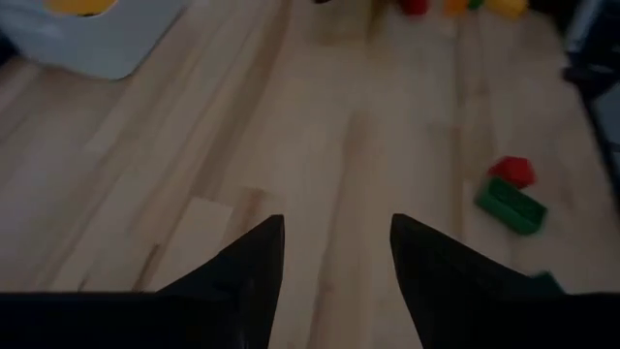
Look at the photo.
camera to the red block @ (513, 169) distance pls
0.340 metres
Would moving the gripper 0.1 metres in its pointing direction leave it still before the green block @ (515, 208)? Write 1 for yes and 0 for no.
1
Where is the green block @ (515, 208) left-right relative to the gripper fingers, and how far?
right: 0.200 metres
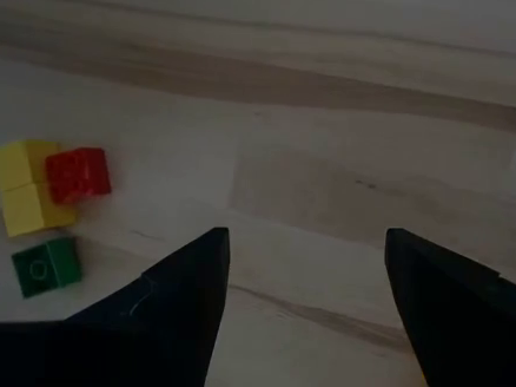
camera to the small yellow block @ (33, 215) distance pls
0.243 metres
Would moving the gripper 0.094 metres in its pointing direction leave it still before the green block @ (47, 264)? Write 1 for yes and 0 for no.
1
Where is the green block @ (47, 264) left-right relative to the gripper fingers, and how far?
left: 0.161 metres
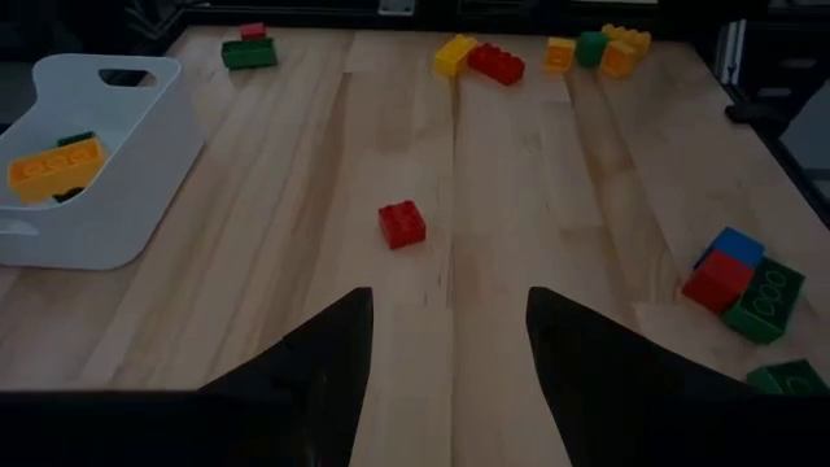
camera to the yellow brick @ (56, 170) distance pls
0.331 metres
Would moving the gripper 0.1 metres in its pointing direction leave it still before the small red plastic block @ (402, 221)? Write 1 for yes and 0 for no.
1
Where is the yellow brick @ (56, 170) left-right relative to the gripper fingers, and how far?
left: 0.299 metres
